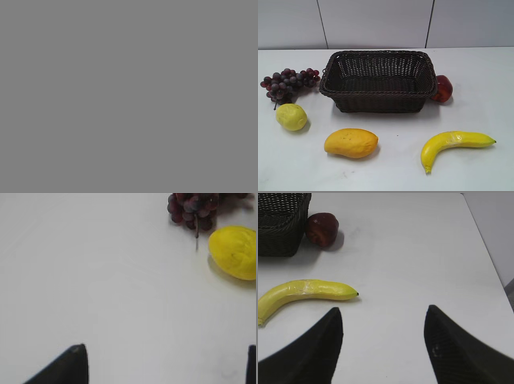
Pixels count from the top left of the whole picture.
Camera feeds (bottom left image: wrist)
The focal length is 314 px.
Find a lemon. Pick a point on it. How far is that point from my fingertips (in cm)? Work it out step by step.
Where the fingertips would meet: pixel (167, 368), depth ~ 12.0 cm
Lemon: pixel (242, 252), depth ~ 37.8 cm
Forward = object depth - fingertip depth = 37.8 - 12.0 = 25.8 cm
Right of the fingertips ~ 9.4 cm
Down from the fingertips ~ -7.0 cm
Distance = sqrt(forward**2 + right**2 + down**2) = sqrt(25.8**2 + 9.4**2 + (-7.0)**2) = 28.3 cm
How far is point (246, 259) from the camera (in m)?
0.38
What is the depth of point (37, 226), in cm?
49.1
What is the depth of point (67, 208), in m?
0.51
